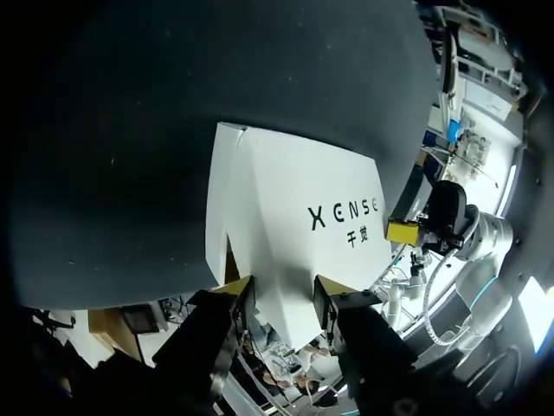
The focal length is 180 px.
nearest pick (the spot at pixel (267, 192), the spot at pixel (214, 249)): The spot at pixel (267, 192).
sensor-to-spot at pixel (275, 311) distance: 106 mm.
3D distance between the spot at pixel (267, 192) and the spot at pixel (140, 219): 112 mm.
the spot at pixel (140, 219) depth estimate: 116 mm.
Euclidean distance the spot at pixel (312, 305) to the spot at pixel (275, 311): 27 mm.
the spot at pixel (250, 271) z-depth: 113 mm.
range to the spot at pixel (259, 269): 106 mm.
measured depth of the spot at pixel (312, 305): 116 mm.
